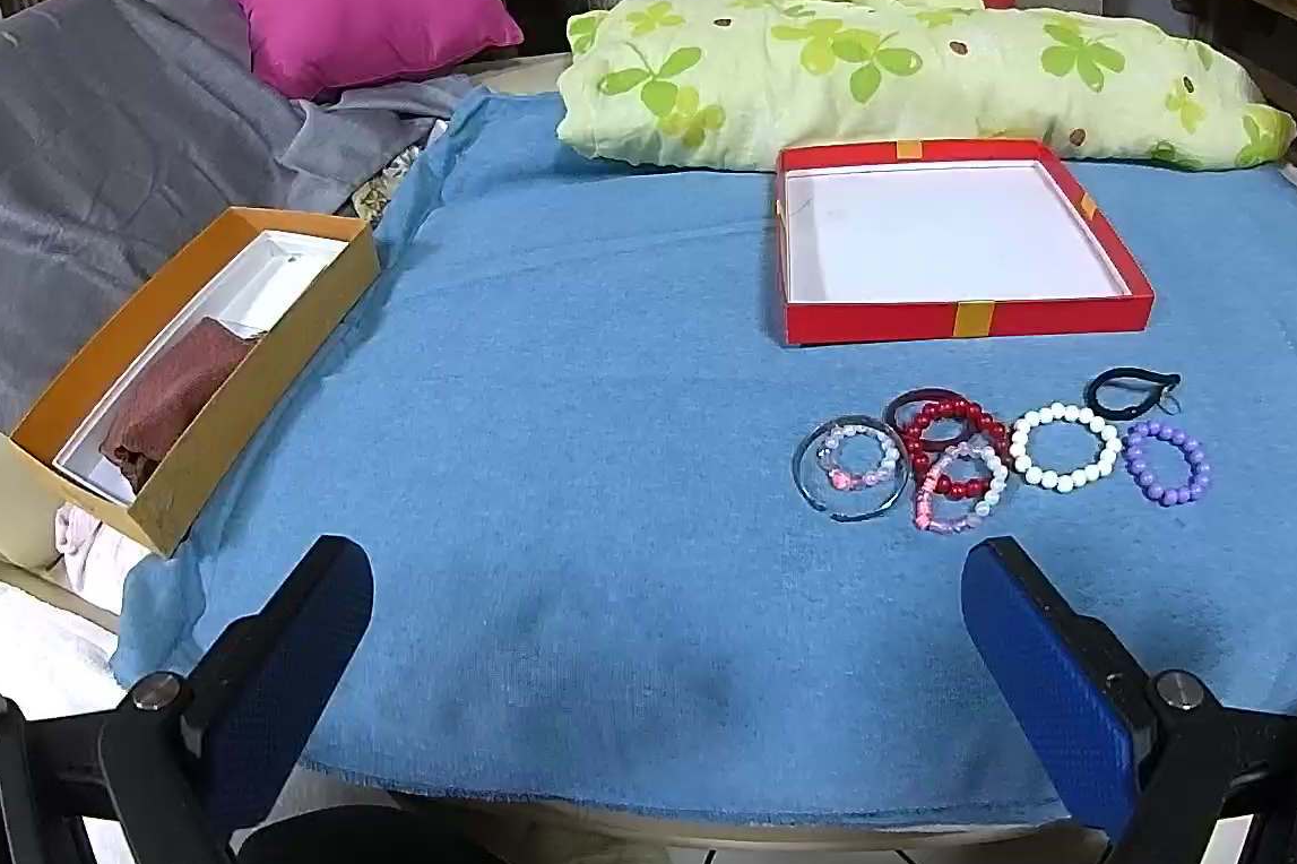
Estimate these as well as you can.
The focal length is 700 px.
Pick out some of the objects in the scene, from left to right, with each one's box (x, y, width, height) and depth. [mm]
- orange cardboard box: [12, 208, 367, 347], 626 mm
- brown cloth: [102, 318, 152, 173], 451 mm
- red and white box: [777, 139, 378, 206], 528 mm
- beaded bracelet: [885, 390, 125, 110], 365 mm
- black hair tie: [1084, 368, 98, 53], 357 mm

